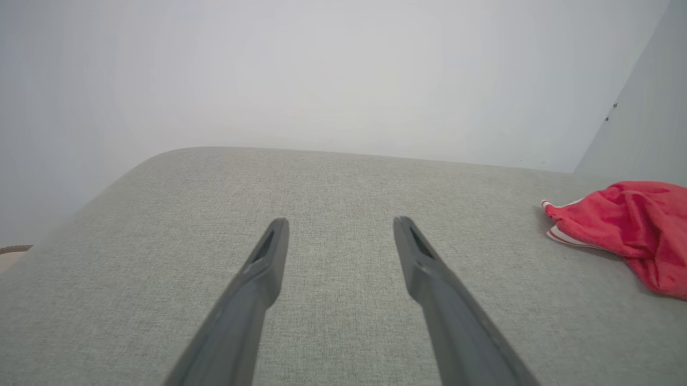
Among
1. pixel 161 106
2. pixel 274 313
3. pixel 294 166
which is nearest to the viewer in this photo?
pixel 274 313

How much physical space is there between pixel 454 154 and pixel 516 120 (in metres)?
0.162

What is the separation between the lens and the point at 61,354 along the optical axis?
0.176 meters

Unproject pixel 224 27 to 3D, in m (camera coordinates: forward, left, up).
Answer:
(0.505, 0.227, 0.309)

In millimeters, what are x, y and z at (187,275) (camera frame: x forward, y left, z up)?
(235, 137, -80)

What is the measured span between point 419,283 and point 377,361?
5.73 inches

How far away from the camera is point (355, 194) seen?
1.154 feet

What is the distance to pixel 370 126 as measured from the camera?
2.038ft

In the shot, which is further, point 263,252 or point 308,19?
point 308,19

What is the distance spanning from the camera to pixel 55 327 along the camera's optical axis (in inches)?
7.54

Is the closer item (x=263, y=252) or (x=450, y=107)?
(x=263, y=252)

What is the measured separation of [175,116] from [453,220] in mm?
617

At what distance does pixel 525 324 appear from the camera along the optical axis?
215 mm

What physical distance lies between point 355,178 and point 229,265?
211mm

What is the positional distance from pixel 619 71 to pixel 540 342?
73.2 cm

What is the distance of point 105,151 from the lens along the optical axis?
63.5cm

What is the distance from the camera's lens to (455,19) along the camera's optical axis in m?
0.508

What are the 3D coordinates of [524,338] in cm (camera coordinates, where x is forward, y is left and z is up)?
(20.6, -14.7, -12.3)

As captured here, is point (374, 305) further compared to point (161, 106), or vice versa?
point (161, 106)

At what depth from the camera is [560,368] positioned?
0.190 m

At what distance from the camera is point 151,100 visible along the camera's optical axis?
0.578 m

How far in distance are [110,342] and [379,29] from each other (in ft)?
1.924

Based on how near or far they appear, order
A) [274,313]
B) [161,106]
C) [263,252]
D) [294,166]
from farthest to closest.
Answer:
[161,106] > [294,166] > [274,313] > [263,252]
